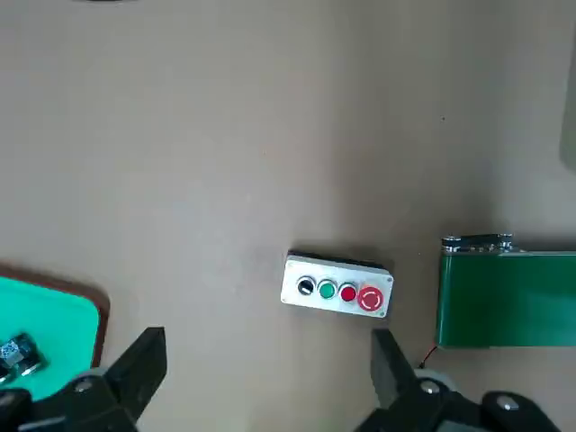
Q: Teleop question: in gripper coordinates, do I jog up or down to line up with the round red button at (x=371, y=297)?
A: The gripper should go down.
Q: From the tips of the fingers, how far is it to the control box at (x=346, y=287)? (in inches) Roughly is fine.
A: 16 inches from the fingertips.
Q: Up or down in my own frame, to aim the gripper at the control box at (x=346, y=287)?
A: Move the gripper down.
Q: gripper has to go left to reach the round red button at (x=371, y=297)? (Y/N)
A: N
